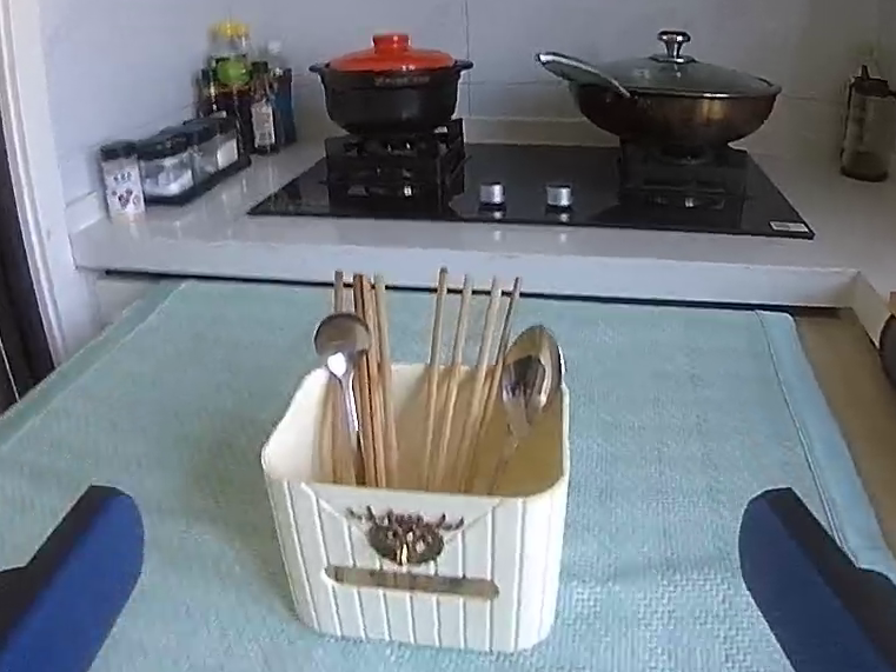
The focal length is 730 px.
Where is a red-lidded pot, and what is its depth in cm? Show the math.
Location: (393, 85)
Opposite edges: (324, 88), (459, 77)
Span in the image = √((459 - 324)² + (88 - 77)²) = 135 px
True span ≈ 20.0 cm
Distance from the camera = focal length · true span / span in the image = 730 · 20.0 / 135 = 108.1 cm
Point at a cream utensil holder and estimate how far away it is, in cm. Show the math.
Location: (380, 563)
Opposite edges: (269, 500), (563, 523)
Span in the image = √((563 - 269)² + (523 - 500)²) = 295 px
True span ≈ 15.1 cm
Distance from the camera = focal length · true span / span in the image = 730 · 15.1 / 295 = 37.4 cm
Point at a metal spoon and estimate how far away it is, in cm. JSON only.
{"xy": [342, 340], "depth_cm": 44.2}
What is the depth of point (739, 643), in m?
0.368
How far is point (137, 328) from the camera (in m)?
0.781
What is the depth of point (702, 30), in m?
1.180
